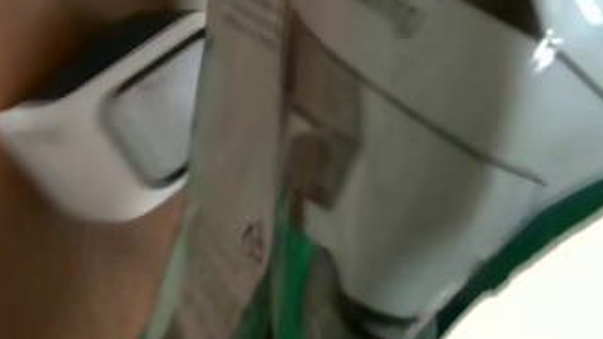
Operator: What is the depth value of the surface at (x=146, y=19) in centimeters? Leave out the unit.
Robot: 35
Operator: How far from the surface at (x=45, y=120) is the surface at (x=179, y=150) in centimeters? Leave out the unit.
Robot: 7
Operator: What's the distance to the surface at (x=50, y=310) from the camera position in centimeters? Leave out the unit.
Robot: 38
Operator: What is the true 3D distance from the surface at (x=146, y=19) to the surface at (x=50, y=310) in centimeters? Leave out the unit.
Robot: 19
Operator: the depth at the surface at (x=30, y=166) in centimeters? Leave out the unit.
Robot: 35
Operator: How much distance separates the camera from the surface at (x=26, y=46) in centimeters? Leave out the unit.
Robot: 34
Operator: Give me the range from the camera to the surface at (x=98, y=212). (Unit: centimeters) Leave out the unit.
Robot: 35
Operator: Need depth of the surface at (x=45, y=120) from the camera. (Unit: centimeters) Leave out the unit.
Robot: 31
